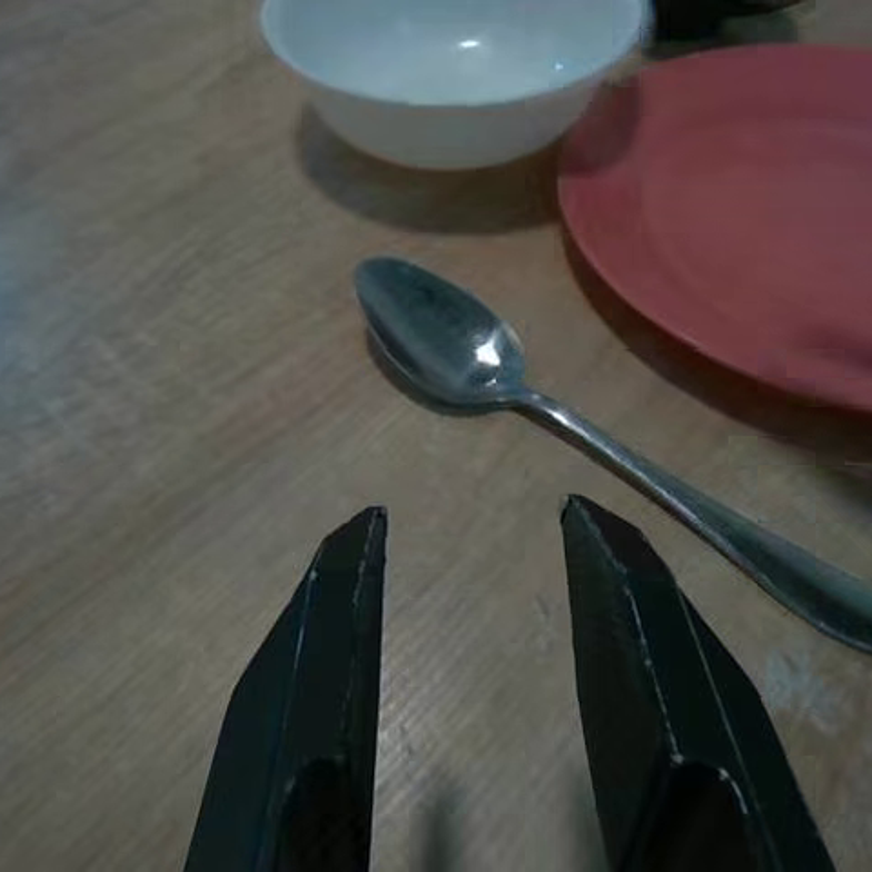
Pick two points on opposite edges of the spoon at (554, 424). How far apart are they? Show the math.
Real size ≈ 18.5 cm
Edges: (354, 277), (861, 651)
Size in the image = √((861 − 354)² + (651 − 277)²) = 630 px
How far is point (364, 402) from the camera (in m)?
0.25
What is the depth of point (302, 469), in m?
0.23
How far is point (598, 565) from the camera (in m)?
0.09
